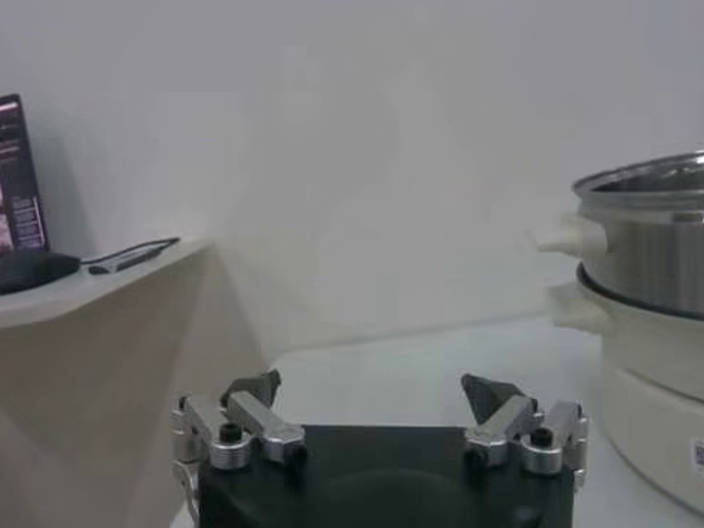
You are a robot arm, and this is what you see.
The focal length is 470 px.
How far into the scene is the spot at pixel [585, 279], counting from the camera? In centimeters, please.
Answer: 37.1 centimeters
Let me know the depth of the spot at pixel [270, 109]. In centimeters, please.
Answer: 70.2 centimeters
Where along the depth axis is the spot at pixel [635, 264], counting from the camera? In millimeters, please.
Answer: 304 millimeters
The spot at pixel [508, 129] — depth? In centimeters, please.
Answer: 66.4 centimeters
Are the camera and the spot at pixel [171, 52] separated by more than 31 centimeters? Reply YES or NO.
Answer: YES
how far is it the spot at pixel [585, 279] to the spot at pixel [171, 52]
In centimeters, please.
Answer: 65.1 centimeters
